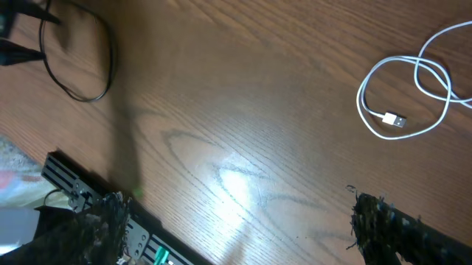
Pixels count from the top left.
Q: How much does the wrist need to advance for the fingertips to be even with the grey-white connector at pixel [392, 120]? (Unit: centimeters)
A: 23 cm
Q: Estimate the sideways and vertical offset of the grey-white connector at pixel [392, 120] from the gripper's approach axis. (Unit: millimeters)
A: Right by 215 mm; down by 50 mm
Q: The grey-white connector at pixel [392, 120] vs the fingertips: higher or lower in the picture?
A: Higher
